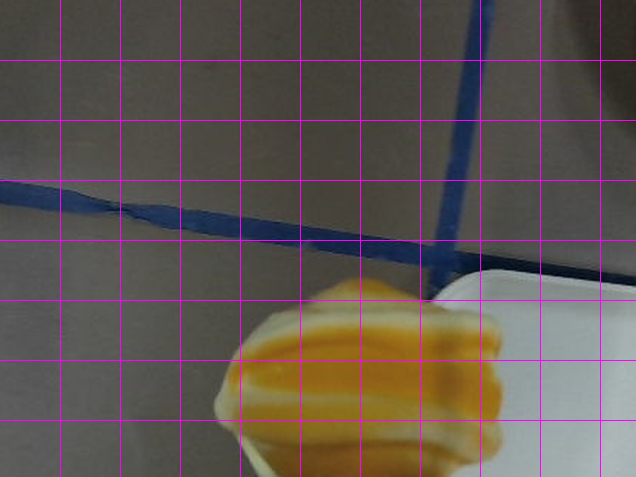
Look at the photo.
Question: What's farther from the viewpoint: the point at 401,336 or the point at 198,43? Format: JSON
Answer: {"result": "point at 198,43"}

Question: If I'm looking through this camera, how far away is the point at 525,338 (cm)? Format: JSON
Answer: {"result_cm": 33.0}

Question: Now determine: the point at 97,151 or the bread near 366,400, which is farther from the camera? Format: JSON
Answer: {"result": "point at 97,151"}

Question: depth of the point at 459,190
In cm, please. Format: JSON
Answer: {"result_cm": 32.5}

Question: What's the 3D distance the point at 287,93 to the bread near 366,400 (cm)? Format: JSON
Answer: {"result_cm": 21.0}

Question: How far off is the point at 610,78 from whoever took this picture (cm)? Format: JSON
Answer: {"result_cm": 33.0}

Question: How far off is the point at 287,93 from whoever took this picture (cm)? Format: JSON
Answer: {"result_cm": 31.4}

